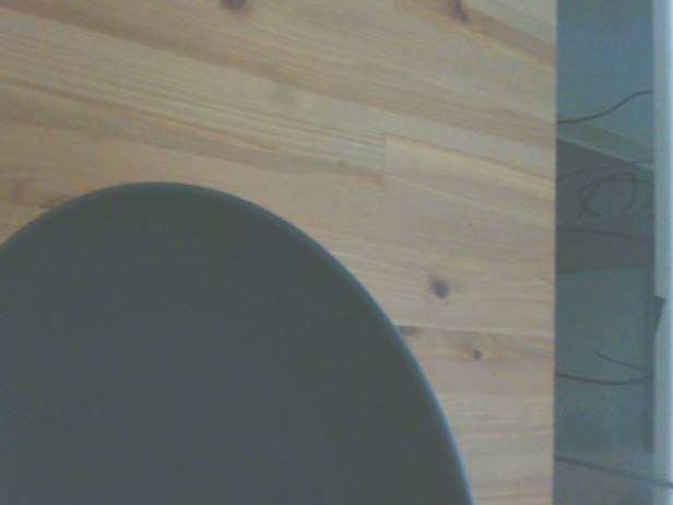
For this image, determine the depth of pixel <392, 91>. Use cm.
49.1cm
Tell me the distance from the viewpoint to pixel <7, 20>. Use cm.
35.1cm
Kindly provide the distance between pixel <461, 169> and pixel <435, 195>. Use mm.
36mm
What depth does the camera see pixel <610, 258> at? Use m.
0.899m
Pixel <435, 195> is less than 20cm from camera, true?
no
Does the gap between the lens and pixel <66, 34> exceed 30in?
no
